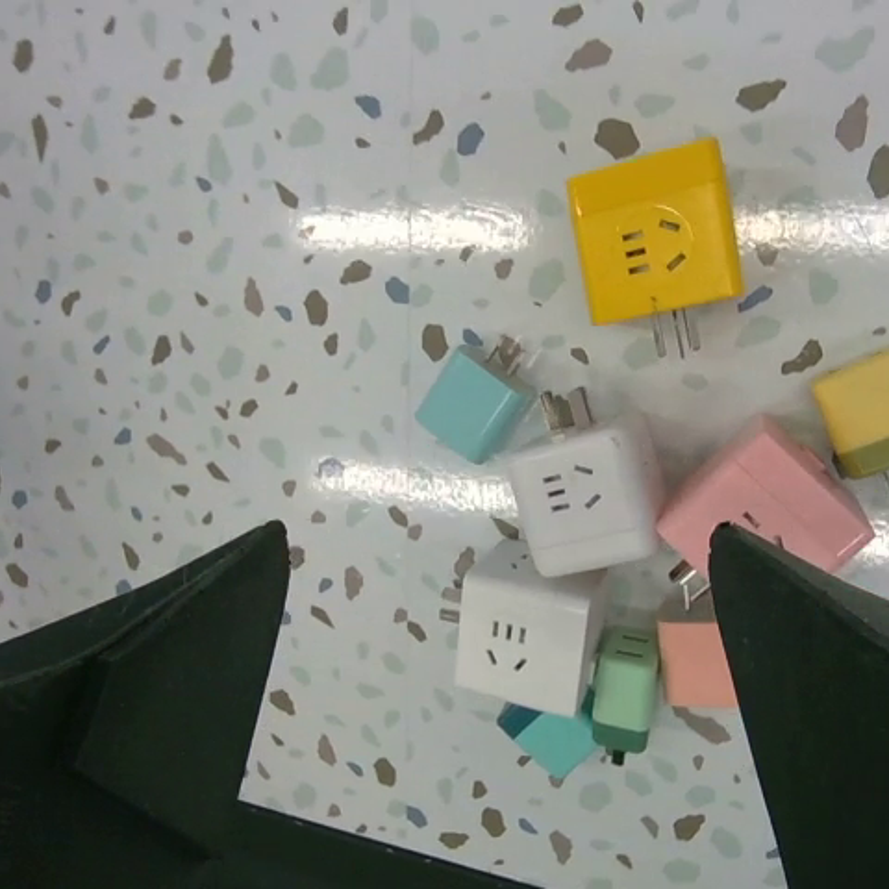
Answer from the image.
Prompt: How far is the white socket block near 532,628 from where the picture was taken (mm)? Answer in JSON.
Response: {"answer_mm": 320}

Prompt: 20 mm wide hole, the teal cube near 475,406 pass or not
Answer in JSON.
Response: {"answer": false}

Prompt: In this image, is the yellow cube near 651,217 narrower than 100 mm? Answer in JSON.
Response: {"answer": true}

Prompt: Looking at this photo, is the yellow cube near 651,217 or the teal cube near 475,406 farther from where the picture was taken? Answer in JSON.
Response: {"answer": "teal cube"}

